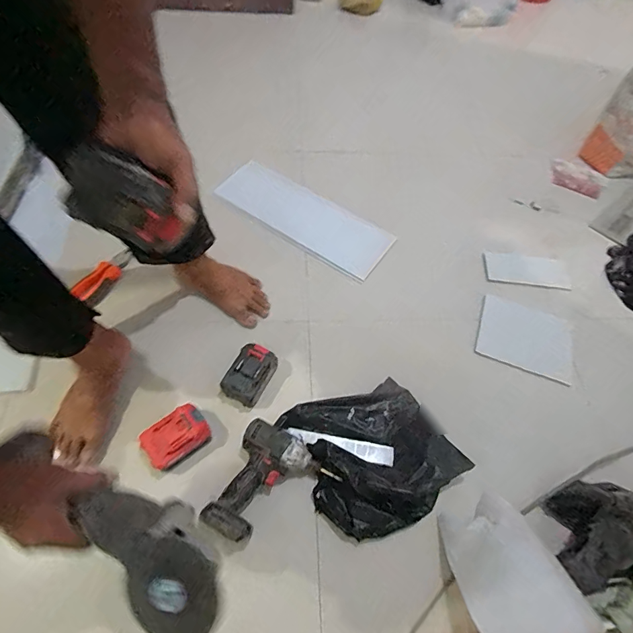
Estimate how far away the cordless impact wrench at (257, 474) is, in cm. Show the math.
Edge pixels: (288, 432), (230, 540)
Actual span parallel to the image plane ≈ 22.1 cm
Span in the image = sqrt((288 - 230)^2 + (540 - 432)^2) = 123 px
Focal length ≈ 410 px
Depth = focal length * actual span / span in the image = 410 * 22.1 / 123 = 73.7 cm
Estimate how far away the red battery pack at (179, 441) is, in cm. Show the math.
Edge pixels: (147, 458), (204, 417)
Actual span parallel to the image plane ≈ 13.2 cm
Span in the image = sqrt((204 - 147)^2 + (458 - 417)^2) = 70 px
Depth = focal length * actual span / span in the image = 410 * 13.2 / 70 = 77.3 cm
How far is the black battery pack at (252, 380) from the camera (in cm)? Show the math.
Edge pixels: (264, 347), (233, 399)
Actual span parallel to the image plane ≈ 12.5 cm
Span in the image = sqrt((264 - 233)^2 + (399 - 347)^2) = 61 px
Depth = focal length * actual span / span in the image = 410 * 12.5 / 61 = 84.0 cm
